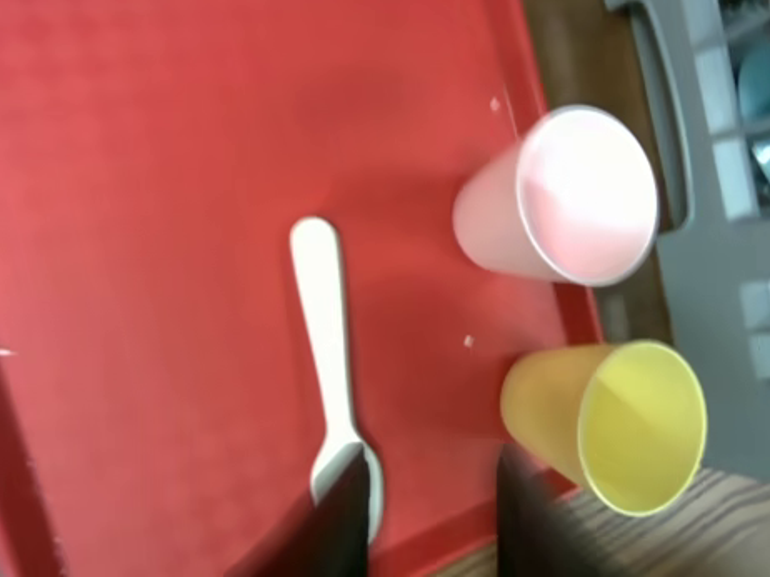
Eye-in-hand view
The TCP must translate sideways to align with the red tray at pixel column 149, row 115, by 131mm to the left.
The forward distance from the fingertips along the tool axis to the red tray at pixel column 149, row 115 is 180mm.
To point right at the red tray at pixel column 149, row 115, the image-frame shift for the gripper is up.
